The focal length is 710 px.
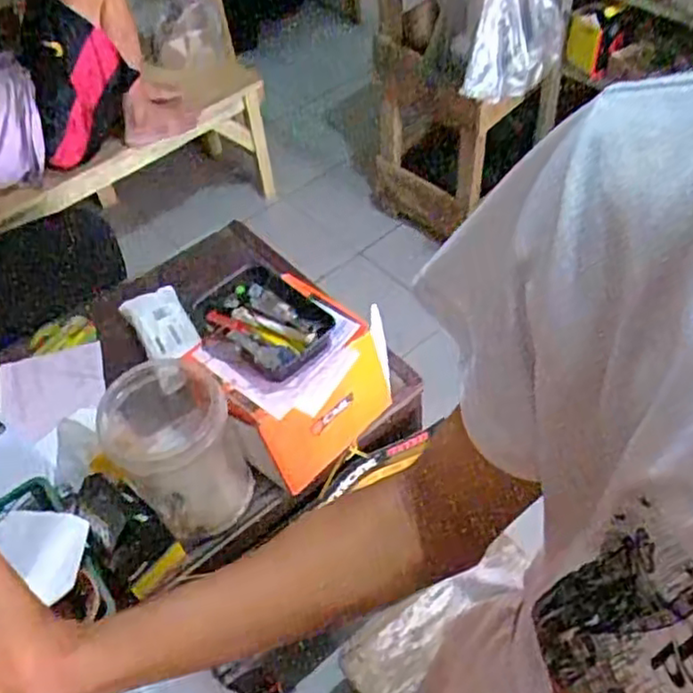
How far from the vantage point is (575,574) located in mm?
387

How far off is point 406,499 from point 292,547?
82 millimetres

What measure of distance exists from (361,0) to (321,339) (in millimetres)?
1581

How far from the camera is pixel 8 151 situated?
1.807 m

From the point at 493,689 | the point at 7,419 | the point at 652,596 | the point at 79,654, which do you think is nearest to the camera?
the point at 652,596

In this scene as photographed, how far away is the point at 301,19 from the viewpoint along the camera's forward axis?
204.7 centimetres

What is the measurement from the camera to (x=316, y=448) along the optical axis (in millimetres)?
922

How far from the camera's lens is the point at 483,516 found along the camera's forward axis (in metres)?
0.462

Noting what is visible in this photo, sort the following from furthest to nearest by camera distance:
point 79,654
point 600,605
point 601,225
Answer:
point 79,654, point 600,605, point 601,225

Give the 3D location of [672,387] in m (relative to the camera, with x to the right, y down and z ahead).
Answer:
(0.125, 0.016, 0.272)

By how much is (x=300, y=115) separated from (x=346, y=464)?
1.555m

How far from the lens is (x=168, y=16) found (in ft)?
7.291

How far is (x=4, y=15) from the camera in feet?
6.839

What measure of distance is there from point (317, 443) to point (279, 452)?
60 millimetres

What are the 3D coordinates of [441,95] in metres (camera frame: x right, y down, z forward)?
(0.261, -0.691, 1.953)

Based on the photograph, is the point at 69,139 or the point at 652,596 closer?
the point at 652,596

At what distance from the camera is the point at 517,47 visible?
66.27 inches

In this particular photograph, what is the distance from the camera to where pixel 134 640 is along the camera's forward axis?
16.63 inches

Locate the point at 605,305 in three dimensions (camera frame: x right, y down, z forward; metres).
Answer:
(0.104, -0.016, 0.283)

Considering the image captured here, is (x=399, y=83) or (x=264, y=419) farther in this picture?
(x=399, y=83)

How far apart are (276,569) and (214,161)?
6.671 ft

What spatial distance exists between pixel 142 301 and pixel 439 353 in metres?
1.008

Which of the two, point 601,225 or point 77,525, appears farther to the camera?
point 77,525
